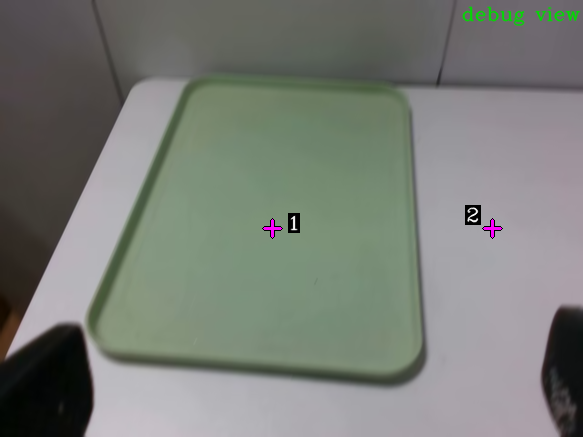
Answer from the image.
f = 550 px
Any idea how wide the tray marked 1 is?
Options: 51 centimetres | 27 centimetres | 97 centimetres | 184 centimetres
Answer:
27 centimetres
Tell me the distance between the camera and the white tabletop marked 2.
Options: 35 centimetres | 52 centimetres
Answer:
52 centimetres
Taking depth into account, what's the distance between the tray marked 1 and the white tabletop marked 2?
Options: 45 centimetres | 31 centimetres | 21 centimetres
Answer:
21 centimetres
